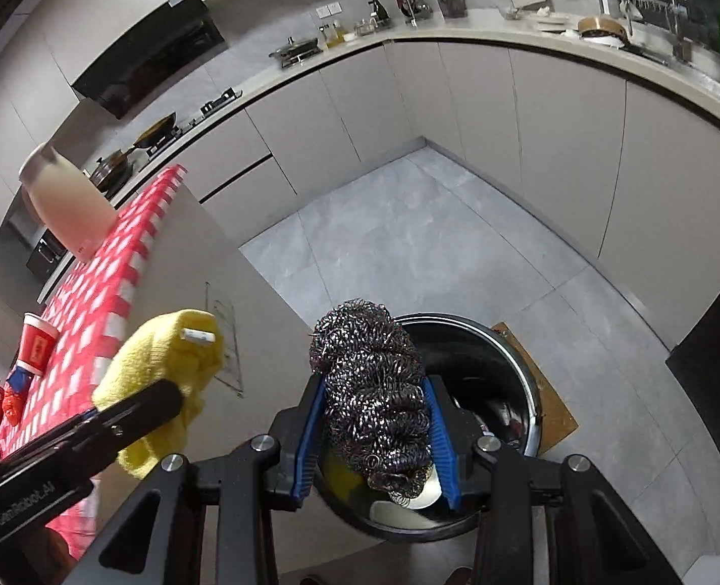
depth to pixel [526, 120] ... 32.9 in.
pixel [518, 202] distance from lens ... 48.5 in.
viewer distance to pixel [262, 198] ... 68.5 in.
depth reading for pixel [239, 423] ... 14.5 in.
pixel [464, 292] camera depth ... 44.0 in.
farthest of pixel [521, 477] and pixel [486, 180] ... Pixel [486, 180].
